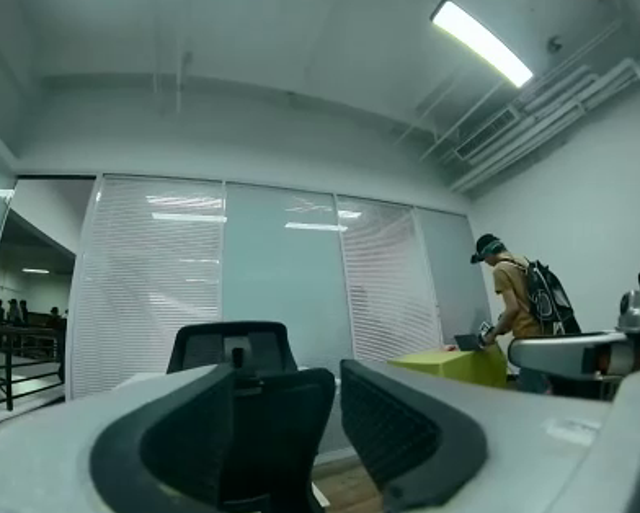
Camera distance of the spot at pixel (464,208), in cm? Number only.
315.4
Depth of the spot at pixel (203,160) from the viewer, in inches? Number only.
73.8
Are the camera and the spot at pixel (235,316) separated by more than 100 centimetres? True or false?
True.
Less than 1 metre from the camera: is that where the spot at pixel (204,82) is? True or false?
False.
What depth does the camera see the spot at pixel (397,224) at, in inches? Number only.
101.0
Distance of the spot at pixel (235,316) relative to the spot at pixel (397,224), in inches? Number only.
72.3
